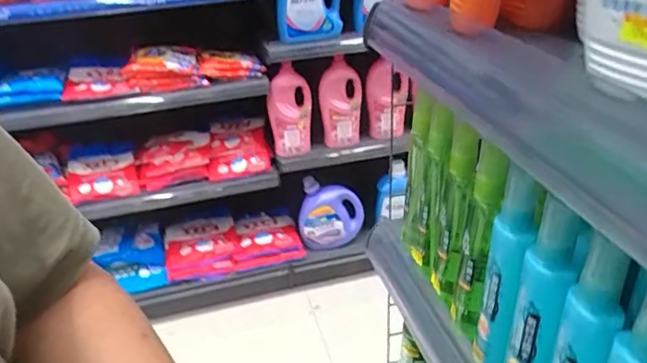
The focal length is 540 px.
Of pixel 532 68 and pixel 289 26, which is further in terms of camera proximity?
pixel 289 26

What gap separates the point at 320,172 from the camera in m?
1.942

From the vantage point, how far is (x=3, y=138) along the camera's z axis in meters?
0.325

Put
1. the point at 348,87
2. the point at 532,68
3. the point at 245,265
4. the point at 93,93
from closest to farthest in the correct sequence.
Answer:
1. the point at 532,68
2. the point at 93,93
3. the point at 348,87
4. the point at 245,265

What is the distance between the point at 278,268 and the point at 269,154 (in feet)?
1.443

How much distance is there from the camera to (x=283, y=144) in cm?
169.1

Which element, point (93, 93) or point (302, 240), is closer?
point (93, 93)

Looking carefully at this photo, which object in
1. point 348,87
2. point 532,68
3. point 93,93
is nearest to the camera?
point 532,68

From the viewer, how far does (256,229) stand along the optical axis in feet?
6.503

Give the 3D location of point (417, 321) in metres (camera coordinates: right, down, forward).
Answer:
(0.088, 0.132, 0.505)

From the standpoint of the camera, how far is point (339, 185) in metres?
1.870

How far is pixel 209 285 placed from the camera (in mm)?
1910

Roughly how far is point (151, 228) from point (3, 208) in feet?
5.452

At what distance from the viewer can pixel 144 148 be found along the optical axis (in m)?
1.701

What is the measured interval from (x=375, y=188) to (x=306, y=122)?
388 mm

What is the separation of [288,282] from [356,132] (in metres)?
0.615

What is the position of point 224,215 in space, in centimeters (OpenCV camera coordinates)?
(-37.8, 12.8, 204.4)

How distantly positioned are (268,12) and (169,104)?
40.9 cm

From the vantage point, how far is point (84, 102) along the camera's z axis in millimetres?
1445

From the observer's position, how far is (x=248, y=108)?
1.711m

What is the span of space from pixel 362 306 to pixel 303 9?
39.20 inches

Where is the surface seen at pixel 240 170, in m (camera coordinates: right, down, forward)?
(-0.264, -0.033, 1.695)

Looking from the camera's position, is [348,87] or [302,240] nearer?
[348,87]
